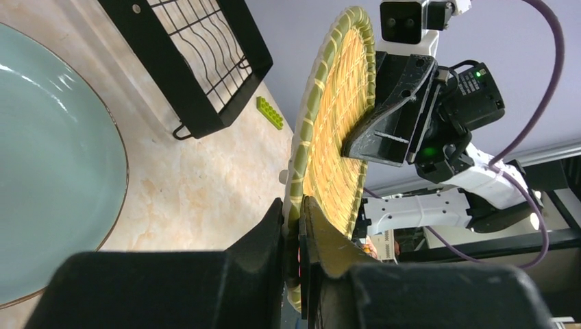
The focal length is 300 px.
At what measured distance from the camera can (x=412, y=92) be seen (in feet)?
0.82

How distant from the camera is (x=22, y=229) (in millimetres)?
216

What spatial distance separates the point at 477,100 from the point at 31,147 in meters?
0.41

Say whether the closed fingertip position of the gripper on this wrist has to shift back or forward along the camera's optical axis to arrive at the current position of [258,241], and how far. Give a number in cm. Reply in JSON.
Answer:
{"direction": "back", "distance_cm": 5.9}

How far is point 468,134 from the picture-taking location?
358mm

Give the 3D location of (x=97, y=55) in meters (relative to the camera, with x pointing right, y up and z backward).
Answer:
(-0.210, 0.115, -0.311)

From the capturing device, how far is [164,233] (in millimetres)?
332

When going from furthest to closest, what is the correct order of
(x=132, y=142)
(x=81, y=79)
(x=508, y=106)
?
(x=508, y=106) > (x=132, y=142) > (x=81, y=79)

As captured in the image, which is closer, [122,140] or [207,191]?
[122,140]

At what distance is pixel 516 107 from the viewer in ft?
2.41

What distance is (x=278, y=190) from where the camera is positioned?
2.042ft

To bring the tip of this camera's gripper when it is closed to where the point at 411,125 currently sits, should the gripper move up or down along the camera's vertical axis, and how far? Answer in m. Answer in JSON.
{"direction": "up", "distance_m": 0.055}

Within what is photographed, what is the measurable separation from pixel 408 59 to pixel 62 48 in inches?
12.73

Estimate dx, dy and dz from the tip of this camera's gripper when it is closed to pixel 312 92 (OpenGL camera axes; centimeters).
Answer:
(0.7, 5.0, 2.5)

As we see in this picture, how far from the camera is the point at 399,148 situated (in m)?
0.27

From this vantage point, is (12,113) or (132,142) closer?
(12,113)

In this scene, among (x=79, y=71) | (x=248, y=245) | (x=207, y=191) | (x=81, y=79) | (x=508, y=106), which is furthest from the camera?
(x=508, y=106)

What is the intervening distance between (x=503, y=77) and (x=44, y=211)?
865mm

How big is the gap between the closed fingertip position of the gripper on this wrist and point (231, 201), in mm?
330

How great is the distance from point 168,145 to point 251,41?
0.30 meters

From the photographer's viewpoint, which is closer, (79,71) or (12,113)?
(12,113)

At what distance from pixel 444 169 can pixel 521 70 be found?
50.4cm

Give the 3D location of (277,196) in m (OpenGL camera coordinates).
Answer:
(-0.036, -0.065, -0.610)

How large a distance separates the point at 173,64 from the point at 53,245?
0.20m

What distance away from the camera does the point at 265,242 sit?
8.7 centimetres

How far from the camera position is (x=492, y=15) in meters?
0.61

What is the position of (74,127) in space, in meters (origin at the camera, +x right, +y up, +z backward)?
(-0.196, 0.032, -0.259)
